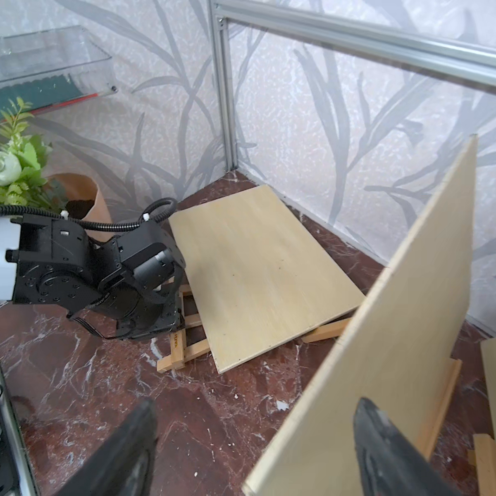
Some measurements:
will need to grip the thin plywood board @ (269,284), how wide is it 11.5 inches
